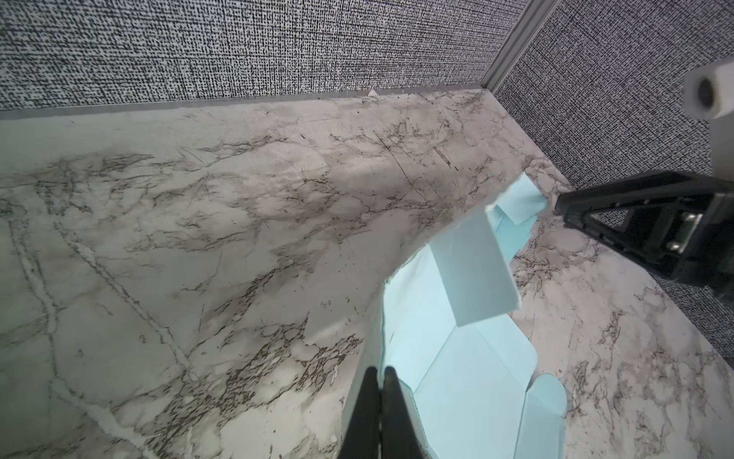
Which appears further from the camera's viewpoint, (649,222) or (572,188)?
(572,188)

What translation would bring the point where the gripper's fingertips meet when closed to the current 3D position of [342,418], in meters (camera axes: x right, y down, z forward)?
(-0.029, 0.092, 0.121)

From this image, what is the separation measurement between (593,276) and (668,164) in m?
0.267

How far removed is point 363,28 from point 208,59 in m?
0.225

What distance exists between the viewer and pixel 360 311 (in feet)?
0.864

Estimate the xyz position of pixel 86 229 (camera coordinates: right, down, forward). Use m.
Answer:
(-0.246, -0.005, 0.216)

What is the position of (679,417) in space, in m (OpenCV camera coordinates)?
(0.409, 0.230, 0.346)

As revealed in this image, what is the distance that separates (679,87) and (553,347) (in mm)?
489

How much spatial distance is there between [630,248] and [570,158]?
19.41 inches

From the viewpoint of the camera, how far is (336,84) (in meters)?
0.437

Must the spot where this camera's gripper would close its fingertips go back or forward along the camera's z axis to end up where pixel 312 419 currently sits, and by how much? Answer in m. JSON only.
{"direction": "forward", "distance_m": 0.114}

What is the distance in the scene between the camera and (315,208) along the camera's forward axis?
30.2cm

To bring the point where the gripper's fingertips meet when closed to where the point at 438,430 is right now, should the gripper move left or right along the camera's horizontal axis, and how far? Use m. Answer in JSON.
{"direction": "right", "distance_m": 0.053}

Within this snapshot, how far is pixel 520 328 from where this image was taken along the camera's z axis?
322 mm

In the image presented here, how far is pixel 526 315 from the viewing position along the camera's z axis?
0.335m

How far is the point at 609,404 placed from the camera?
1.034 ft

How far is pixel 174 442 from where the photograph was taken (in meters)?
0.177

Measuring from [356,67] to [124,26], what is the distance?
0.290 meters

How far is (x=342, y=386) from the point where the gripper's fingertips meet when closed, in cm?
15.5

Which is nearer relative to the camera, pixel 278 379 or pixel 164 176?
pixel 278 379

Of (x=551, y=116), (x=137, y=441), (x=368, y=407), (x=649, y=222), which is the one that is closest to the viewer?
(x=368, y=407)

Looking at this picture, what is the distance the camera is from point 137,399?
18.0 cm

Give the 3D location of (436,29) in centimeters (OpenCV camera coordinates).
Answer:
(10.6, -35.4, 47.0)

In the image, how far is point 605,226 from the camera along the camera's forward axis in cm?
20.7

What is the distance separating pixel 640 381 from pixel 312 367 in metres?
0.443

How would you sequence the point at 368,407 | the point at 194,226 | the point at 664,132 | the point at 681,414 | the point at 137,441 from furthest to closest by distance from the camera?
the point at 664,132 → the point at 681,414 → the point at 194,226 → the point at 137,441 → the point at 368,407

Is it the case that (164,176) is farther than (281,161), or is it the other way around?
(281,161)
